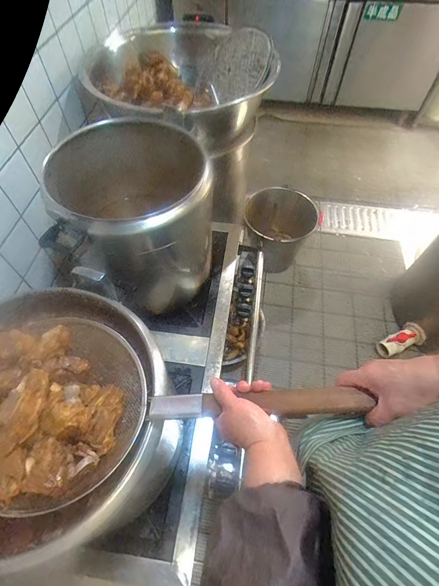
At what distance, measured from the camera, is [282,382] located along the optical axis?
139.3 cm

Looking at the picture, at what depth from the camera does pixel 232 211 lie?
171.1 centimetres

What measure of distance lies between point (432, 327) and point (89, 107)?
1.788m

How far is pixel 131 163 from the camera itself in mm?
1044

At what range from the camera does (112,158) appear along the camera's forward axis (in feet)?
3.356

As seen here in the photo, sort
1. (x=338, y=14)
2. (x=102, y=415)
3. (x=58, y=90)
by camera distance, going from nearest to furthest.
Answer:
(x=102, y=415)
(x=58, y=90)
(x=338, y=14)

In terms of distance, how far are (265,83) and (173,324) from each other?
3.657 ft

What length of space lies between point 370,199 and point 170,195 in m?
1.499

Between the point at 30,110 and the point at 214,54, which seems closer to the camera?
the point at 30,110

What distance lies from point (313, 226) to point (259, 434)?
1.536 meters

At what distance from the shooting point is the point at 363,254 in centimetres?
177.5

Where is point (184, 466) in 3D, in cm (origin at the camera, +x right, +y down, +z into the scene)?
(-10.0, 49.1, 88.4)

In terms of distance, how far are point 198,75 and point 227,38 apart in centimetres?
20.7

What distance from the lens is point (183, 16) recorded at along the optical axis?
211.1cm

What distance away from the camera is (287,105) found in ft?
7.973

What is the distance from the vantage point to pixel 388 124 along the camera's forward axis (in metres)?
2.265

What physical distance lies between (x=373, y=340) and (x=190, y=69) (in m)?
1.572

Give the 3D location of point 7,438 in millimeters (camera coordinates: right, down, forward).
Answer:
(-281, 192, 410)

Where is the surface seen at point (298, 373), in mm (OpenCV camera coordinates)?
(363, 369, 1432)

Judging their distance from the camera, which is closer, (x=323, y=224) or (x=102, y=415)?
(x=102, y=415)

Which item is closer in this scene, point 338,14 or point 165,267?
point 165,267

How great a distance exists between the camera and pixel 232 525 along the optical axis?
303mm

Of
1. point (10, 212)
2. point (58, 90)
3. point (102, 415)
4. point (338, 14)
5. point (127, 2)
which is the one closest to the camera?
point (102, 415)
